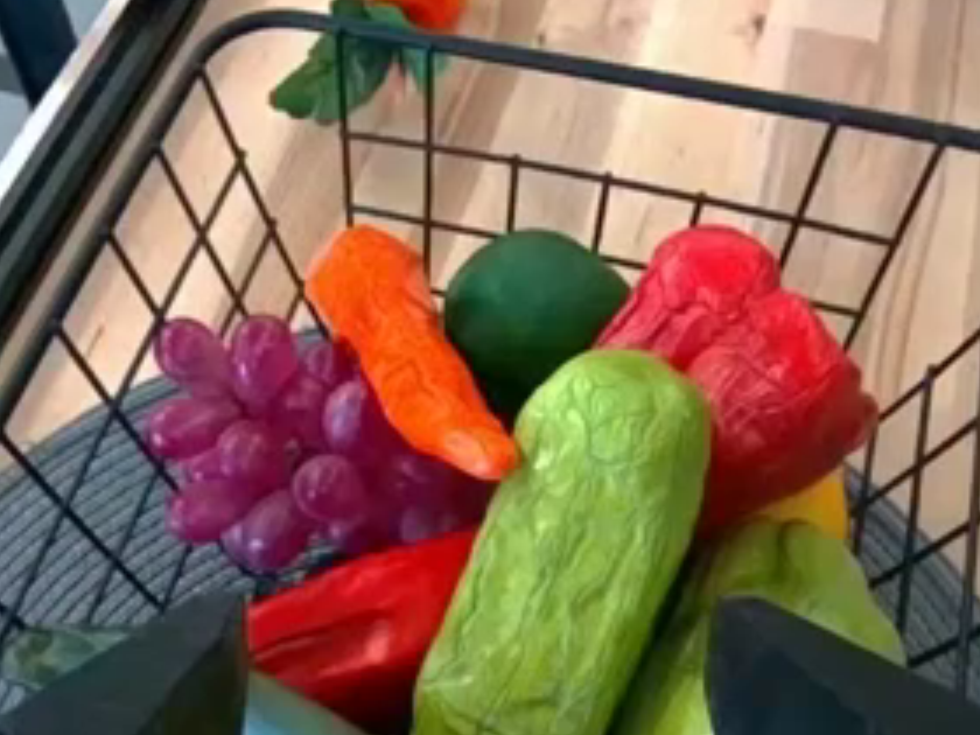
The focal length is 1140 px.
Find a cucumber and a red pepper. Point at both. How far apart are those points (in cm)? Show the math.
Cucumber: pixel (593, 509), depth ~ 23.2 cm
Red pepper: pixel (712, 316), depth ~ 26.6 cm
Difference across the image ~ 5.5 cm
Depth difference = 26.6 - 23.2 = 3.4 cm
Distance = sqrt(difference across the image**2 + depth difference**2) = sqrt(5.5**2 + 3.4**2) = 6.5 cm
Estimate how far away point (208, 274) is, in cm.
40.9
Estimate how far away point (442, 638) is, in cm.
23.6
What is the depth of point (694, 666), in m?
0.231
